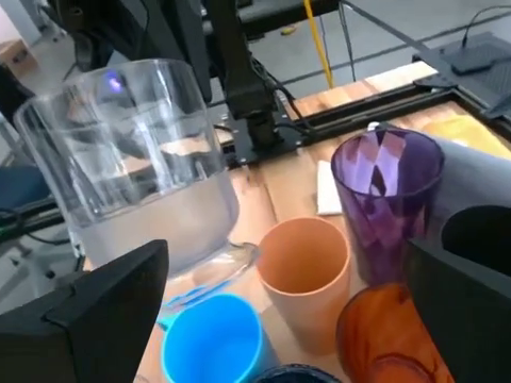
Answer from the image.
- In the camera view, does sliding the black cup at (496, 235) toward the purple tumbler mean moving it right or left?
(A) left
(B) right
- A
- If this photo were flipped horizontally, left to right, would the purple tumbler be on the right or left side of the black cup?
(A) left
(B) right
- B
- If rows were numbered upward starting from the bottom edge, which of the black cup or the purple tumbler would be in a lower-numbered row?
(A) the purple tumbler
(B) the black cup
- B
